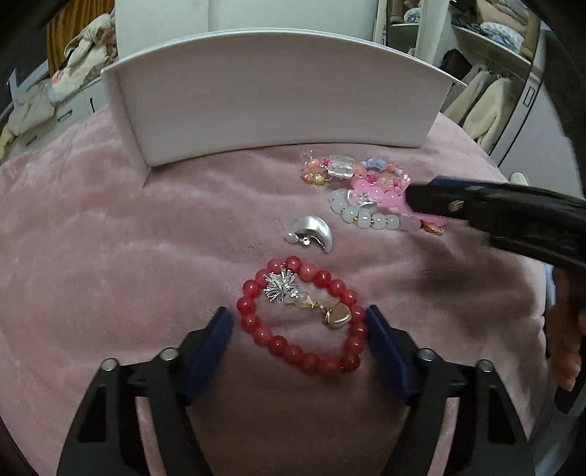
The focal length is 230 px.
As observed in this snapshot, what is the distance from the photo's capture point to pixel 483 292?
0.373 ft

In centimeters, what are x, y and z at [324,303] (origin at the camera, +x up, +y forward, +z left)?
(-2.5, 11.1, -1.5)

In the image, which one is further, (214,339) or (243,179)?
(243,179)

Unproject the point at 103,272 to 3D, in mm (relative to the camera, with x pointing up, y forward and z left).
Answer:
(-12, 106, 123)

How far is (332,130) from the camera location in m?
0.170

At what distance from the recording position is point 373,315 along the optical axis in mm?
101

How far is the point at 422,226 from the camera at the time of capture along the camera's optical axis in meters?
0.143

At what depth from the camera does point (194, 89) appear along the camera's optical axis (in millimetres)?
108

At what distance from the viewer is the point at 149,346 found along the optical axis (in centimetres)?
9.0

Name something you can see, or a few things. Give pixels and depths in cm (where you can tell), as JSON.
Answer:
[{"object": "white box", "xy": [278, 95], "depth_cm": 13.1}, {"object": "pink plush blanket", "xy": [110, 238], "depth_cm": 12.0}, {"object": "red bead bracelet", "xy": [282, 344]}]

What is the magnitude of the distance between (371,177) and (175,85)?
15.8cm

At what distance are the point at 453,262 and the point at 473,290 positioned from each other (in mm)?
25

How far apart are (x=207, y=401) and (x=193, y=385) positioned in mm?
27

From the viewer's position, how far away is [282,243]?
129 millimetres

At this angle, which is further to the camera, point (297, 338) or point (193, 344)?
point (297, 338)

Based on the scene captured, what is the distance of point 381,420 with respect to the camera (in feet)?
0.253

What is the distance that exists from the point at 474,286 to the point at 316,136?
0.170m

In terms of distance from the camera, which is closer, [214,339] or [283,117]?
[214,339]
